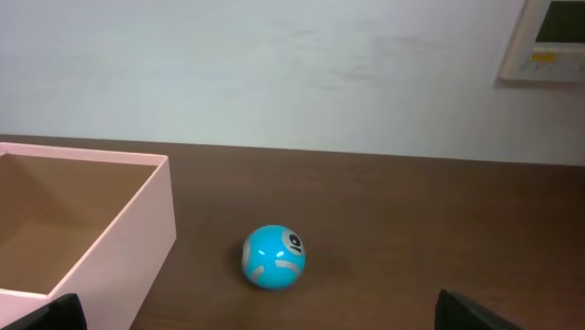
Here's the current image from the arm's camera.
How far does the blue ball sit from the gripper fingertips in cm? Number only.

20.5

